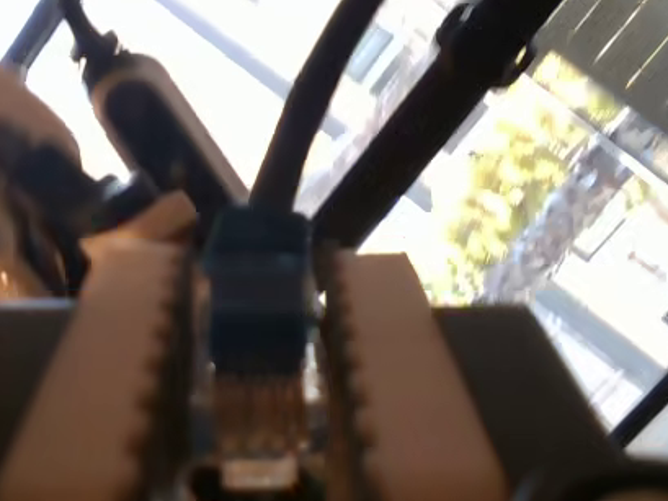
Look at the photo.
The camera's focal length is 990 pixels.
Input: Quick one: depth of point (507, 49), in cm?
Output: 234.2 cm
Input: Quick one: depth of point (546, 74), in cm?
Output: 280.5 cm
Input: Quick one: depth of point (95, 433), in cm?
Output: 8.1 cm
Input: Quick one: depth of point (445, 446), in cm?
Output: 8.2 cm
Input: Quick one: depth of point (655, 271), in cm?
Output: 276.0 cm
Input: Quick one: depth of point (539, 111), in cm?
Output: 290.4 cm
